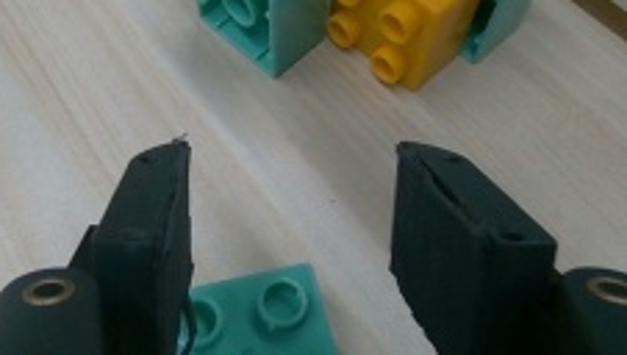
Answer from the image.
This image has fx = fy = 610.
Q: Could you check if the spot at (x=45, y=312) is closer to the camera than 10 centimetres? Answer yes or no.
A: yes
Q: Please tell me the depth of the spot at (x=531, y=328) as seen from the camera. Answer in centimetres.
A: 7.8 centimetres
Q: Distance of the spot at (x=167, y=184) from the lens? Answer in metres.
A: 0.086 metres
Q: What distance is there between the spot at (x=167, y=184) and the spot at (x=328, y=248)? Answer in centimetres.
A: 6.3 centimetres
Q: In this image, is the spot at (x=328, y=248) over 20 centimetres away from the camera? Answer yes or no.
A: no
